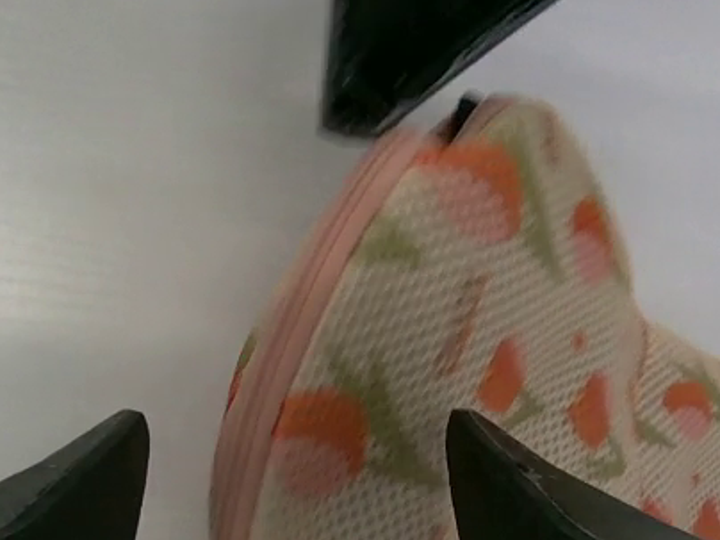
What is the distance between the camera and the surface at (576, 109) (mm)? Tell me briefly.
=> About 306 mm from the camera.
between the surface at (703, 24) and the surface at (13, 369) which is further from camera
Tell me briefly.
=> Farther: the surface at (703, 24)
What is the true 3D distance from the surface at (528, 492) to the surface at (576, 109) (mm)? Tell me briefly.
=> ~240 mm
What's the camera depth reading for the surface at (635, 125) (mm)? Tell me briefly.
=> Roughly 322 mm from the viewpoint.
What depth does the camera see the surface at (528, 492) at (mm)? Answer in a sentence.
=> It's 97 mm away.
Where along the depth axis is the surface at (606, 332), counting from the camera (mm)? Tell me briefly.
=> Roughly 205 mm.
